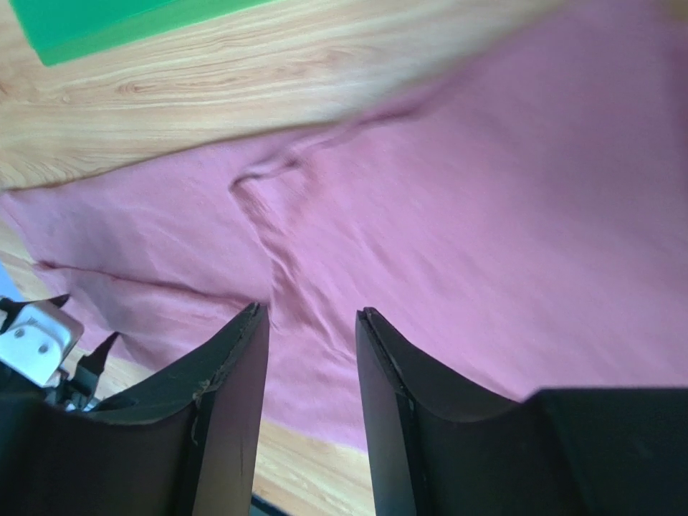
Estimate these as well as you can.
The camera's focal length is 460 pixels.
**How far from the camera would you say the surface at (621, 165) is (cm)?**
15.8 centimetres.

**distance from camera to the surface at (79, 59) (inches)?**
11.2 inches.

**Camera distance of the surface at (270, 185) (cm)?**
24.7 centimetres.

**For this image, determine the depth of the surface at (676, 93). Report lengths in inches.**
5.5 inches.

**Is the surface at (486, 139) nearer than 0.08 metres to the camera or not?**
No.

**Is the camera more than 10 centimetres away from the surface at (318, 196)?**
Yes.

